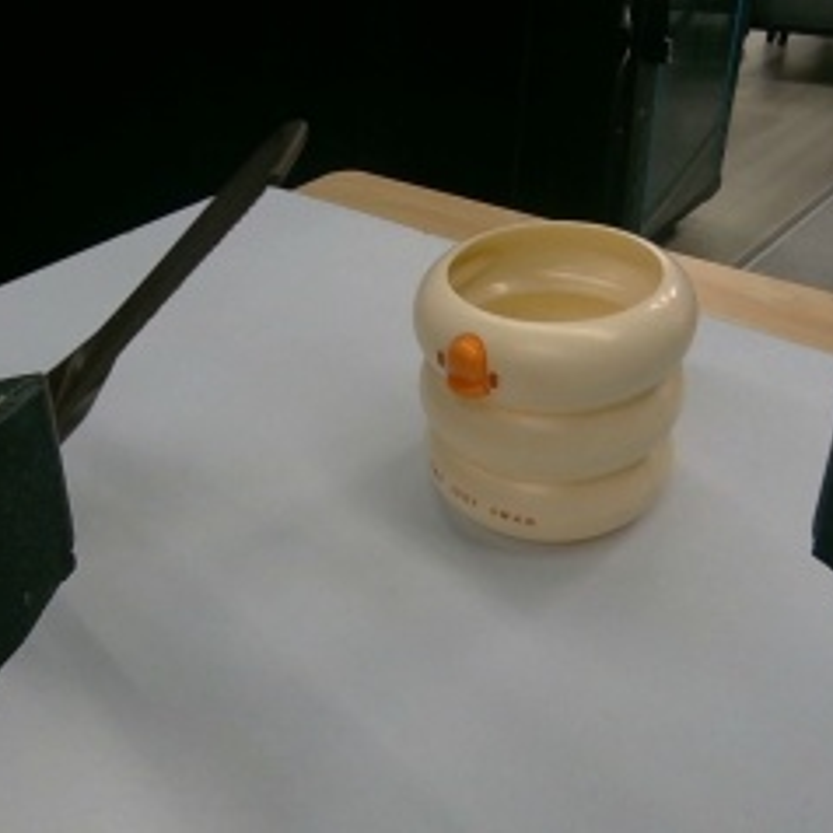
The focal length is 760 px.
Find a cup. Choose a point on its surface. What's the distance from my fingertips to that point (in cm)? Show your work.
Where the fingertips would meet: at (448, 457), depth ≈ 11.2 cm
Cup: at (554, 299), depth ≈ 31.8 cm
Forward = object depth - fingertip depth = 31.8 - 11.2 = 20.6 cm
Right of the fingertips ≈ 6.1 cm
Down from the fingertips ≈ -5.4 cm
Straight-line distance = √(forward² + right² + down²) = √(20.6² + 6.1² + (-5.4)²) = 22.2 cm
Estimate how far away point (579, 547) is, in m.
0.303
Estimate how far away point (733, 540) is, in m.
0.298
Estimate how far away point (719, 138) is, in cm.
196.9
